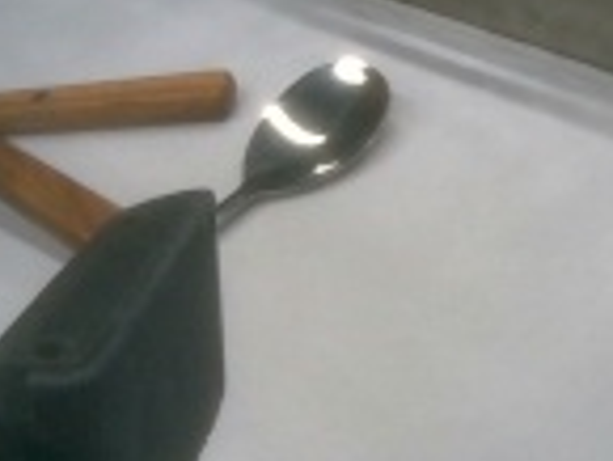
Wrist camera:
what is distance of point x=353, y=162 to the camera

260 mm

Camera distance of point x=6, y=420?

70 mm

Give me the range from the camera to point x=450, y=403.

193 mm

